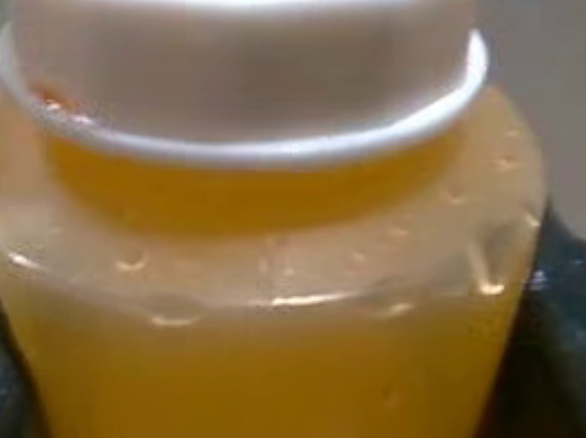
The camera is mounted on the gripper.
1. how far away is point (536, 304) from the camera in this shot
2.7 inches
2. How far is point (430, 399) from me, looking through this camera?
2.6 inches
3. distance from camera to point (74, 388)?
2.4 inches
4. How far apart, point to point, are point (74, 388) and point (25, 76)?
0.9 inches
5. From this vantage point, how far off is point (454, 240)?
2.5 inches
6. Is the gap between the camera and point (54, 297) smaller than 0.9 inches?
no
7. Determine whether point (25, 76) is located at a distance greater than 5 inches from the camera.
no
